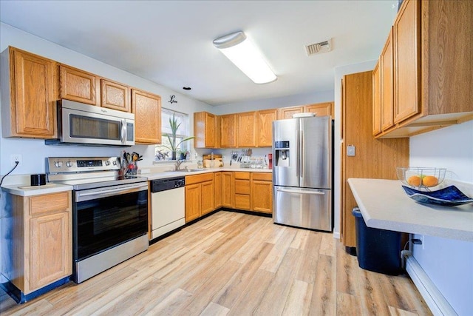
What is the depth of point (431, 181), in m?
1.26
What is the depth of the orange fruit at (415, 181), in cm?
132.0
